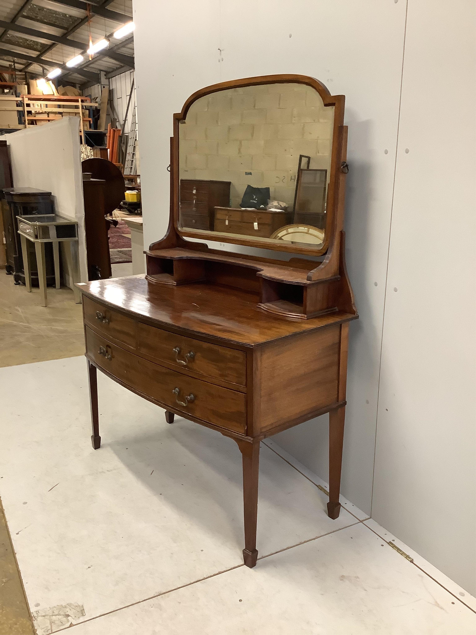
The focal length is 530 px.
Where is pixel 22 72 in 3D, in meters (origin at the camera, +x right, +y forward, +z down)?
(-7.34, 18.12, -8.36)

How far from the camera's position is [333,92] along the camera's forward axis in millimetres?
1940

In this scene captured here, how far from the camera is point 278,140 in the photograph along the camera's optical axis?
2.00 metres

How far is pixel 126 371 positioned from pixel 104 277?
3.88 meters

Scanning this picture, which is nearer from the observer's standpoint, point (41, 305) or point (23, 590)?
point (23, 590)

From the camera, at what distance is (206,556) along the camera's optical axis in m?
1.88

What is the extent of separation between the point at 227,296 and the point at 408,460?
0.91 meters

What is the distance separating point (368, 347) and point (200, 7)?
73.1 inches

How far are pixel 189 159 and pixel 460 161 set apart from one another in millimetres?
1251

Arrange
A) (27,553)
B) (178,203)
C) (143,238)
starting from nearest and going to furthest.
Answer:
(27,553)
(178,203)
(143,238)

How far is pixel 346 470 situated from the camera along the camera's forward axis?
7.06ft

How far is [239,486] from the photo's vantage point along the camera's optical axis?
228 centimetres

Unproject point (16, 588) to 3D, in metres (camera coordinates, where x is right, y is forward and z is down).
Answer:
(-0.73, 1.74, 0.89)

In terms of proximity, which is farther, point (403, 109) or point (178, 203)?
point (178, 203)

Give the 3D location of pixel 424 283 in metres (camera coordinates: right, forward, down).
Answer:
(0.60, 1.69, -0.11)

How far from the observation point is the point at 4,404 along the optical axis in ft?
10.1

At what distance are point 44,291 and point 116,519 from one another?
3.56 meters

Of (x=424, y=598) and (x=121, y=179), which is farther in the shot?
(x=121, y=179)

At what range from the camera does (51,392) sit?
10.6 feet

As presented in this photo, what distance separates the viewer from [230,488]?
7.47 feet

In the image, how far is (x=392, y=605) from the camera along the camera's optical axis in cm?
165

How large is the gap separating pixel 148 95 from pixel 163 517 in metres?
2.36

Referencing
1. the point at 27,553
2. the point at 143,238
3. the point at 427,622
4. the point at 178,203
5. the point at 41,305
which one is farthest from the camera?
the point at 41,305
